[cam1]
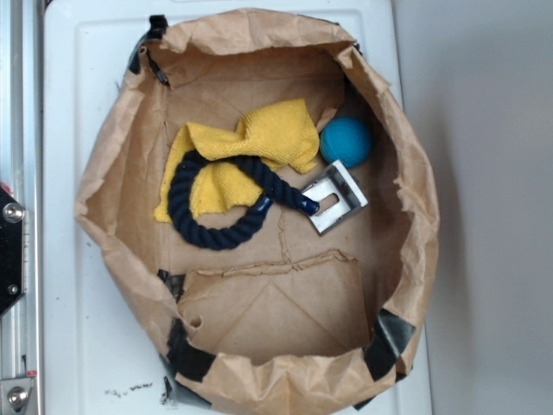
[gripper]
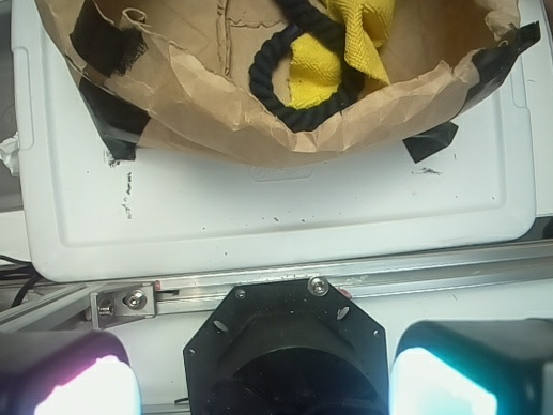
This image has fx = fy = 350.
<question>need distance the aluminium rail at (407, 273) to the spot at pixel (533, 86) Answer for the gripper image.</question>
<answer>18.0 cm</answer>
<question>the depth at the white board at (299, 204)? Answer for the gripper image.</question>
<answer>26.8 cm</answer>
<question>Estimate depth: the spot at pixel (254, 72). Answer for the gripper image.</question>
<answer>27.0 cm</answer>
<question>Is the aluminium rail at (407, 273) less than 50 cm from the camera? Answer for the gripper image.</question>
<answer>Yes</answer>
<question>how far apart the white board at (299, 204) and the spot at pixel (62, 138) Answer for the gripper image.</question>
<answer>19.6 cm</answer>
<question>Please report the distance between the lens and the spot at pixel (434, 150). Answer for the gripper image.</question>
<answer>26.4 cm</answer>
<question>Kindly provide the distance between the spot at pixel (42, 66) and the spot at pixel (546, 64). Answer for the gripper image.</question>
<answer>40.7 cm</answer>
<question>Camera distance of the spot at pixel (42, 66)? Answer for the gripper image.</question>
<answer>27.3 cm</answer>
